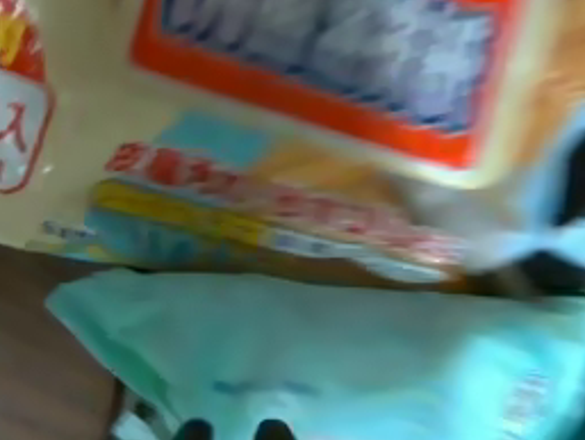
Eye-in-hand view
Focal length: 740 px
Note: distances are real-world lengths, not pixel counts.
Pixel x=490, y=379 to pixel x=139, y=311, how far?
Approx. 2.9 in
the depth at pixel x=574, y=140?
Approx. 6.5 in
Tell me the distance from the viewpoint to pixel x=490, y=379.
Approx. 6.3 in
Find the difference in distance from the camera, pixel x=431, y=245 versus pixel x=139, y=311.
Approx. 0.8 in
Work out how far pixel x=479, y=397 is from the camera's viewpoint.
Approx. 6.3 in
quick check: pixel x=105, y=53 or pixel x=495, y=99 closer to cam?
Pixel x=105, y=53
